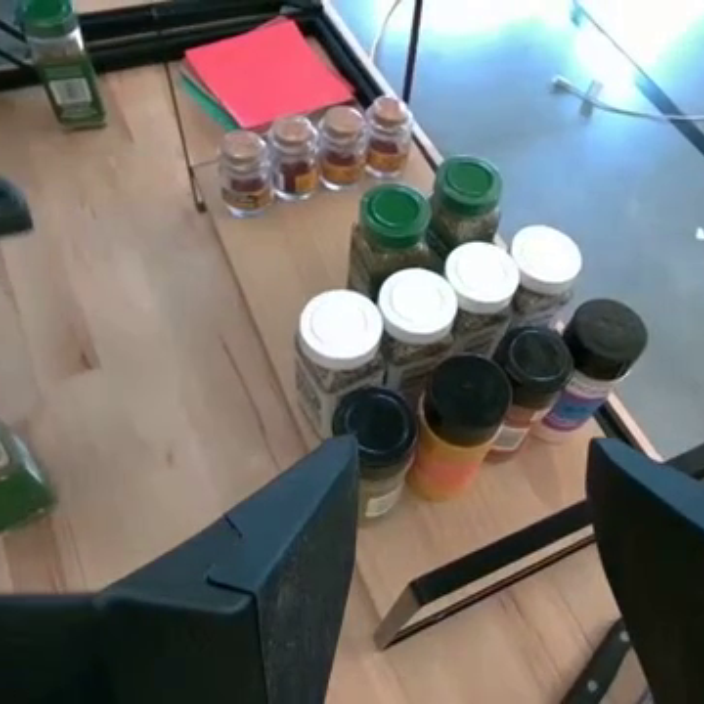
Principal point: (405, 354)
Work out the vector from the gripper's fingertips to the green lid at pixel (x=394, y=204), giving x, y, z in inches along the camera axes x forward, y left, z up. (11.1, 1.0, 4.4)
